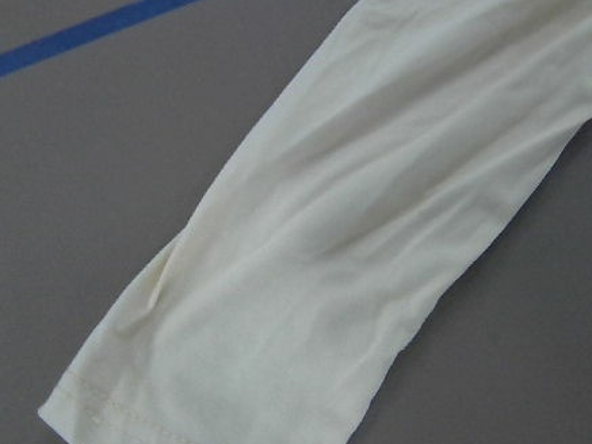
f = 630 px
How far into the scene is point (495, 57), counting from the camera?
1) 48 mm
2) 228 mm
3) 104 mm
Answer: 2)
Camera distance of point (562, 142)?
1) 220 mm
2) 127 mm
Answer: 1)
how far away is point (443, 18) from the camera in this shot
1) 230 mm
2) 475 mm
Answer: 1)
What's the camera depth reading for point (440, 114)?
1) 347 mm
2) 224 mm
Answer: 2)
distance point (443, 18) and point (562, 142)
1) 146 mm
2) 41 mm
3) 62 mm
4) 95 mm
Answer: 3)
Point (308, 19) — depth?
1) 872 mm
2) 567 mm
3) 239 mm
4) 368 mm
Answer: 3)
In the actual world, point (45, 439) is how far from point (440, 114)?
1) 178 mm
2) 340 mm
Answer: 1)
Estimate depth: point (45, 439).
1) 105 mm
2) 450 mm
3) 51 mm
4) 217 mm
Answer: 4)
